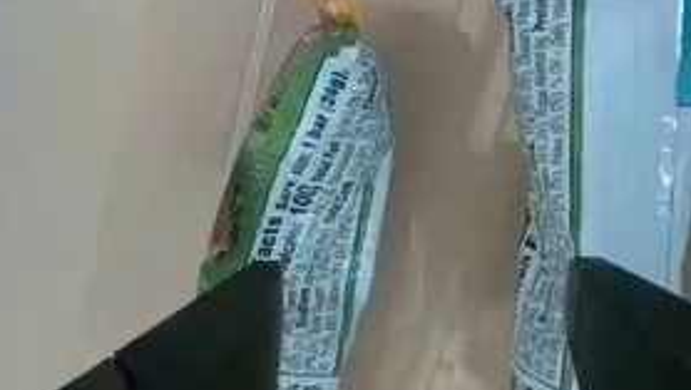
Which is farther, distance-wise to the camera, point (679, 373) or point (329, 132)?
point (329, 132)

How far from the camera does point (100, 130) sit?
0.188 metres

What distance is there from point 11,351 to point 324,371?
103 millimetres

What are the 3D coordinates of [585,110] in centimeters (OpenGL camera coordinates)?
(3.4, 1.2, -11.4)

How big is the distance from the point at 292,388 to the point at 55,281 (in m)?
0.086

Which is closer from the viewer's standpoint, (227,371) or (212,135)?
(227,371)

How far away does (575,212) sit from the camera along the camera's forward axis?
0.117 meters

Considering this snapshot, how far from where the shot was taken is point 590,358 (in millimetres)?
109

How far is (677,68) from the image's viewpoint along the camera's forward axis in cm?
11.2

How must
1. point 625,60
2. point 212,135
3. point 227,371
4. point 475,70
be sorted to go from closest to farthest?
point 227,371, point 625,60, point 475,70, point 212,135

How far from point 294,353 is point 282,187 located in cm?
2.9

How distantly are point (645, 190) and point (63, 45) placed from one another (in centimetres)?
13.7

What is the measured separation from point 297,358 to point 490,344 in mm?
41

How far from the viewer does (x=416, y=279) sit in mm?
162

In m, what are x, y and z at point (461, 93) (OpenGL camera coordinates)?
(0.022, 0.020, -0.156)

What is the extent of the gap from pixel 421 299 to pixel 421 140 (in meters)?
0.032

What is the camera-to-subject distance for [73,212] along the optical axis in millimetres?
193

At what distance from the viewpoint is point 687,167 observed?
0.379ft

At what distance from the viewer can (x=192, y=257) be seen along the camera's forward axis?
0.181 meters

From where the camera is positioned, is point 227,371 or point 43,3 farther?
point 43,3

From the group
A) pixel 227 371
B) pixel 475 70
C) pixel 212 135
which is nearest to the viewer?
pixel 227 371

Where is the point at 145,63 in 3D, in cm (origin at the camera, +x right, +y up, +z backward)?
(-4.5, 3.0, -18.1)

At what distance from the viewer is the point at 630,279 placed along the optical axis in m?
0.102
